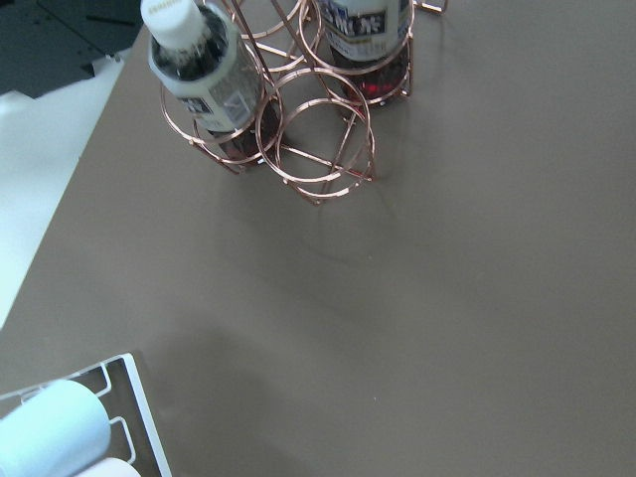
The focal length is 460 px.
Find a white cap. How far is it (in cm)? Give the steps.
Location: (175, 22)
Endpoints: (146, 24), (204, 24)
Apparent size = 204 - 146 = 58 px
True size ~ 3.6 cm
Depth = focal length * true size / apparent size = 460 * 3.6 / 58 = 28.6 cm
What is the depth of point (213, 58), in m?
0.317
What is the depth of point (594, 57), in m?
0.416
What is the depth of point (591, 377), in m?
0.393
